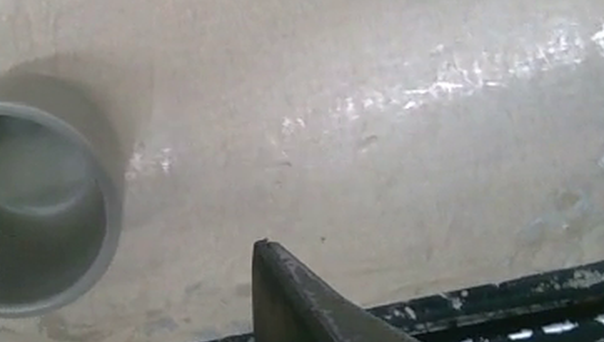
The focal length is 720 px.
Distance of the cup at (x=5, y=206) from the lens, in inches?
9.3 in
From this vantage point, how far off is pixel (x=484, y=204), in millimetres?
270 mm
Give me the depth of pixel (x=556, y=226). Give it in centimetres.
27.7 cm
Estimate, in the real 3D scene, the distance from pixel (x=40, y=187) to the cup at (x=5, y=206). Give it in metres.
0.014 m
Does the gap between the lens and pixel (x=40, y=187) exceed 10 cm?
Yes
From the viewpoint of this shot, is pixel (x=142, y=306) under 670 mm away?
Yes
